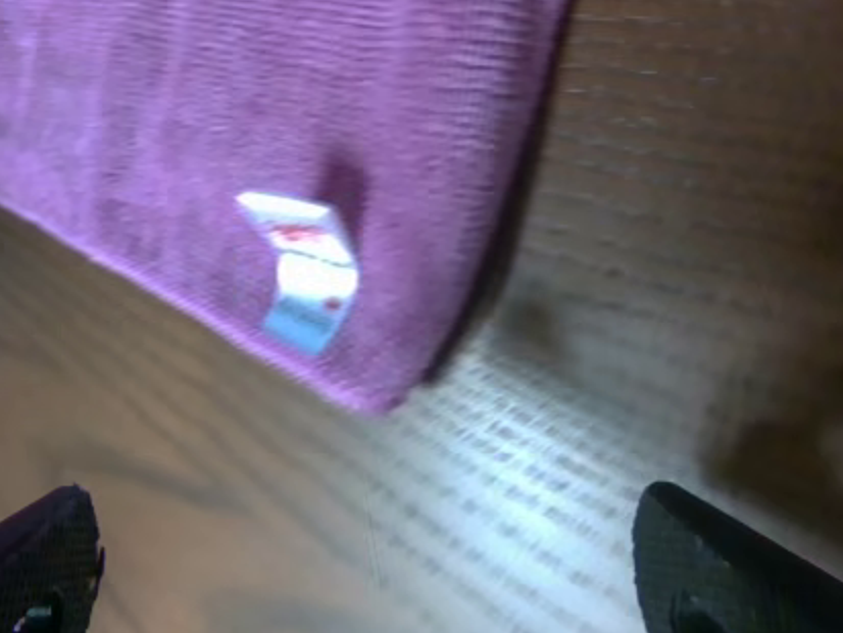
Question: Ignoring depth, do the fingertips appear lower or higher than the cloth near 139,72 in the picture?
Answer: In the picture, the fingertips appear lower than the cloth near 139,72.

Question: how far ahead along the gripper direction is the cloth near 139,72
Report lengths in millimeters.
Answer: It's 105 millimeters.

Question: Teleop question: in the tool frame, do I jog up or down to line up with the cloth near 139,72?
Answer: It's up in the gripper's frame.

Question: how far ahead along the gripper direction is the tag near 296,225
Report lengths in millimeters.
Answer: It's 55 millimeters.

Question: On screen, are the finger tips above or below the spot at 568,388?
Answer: The finger tips appear below the spot at 568,388 in the camera image.

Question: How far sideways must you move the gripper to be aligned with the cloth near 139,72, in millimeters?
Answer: Something like 56 millimeters to the left.

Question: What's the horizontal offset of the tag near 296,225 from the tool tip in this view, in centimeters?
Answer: My estimate is 1.2 centimeters to the left.

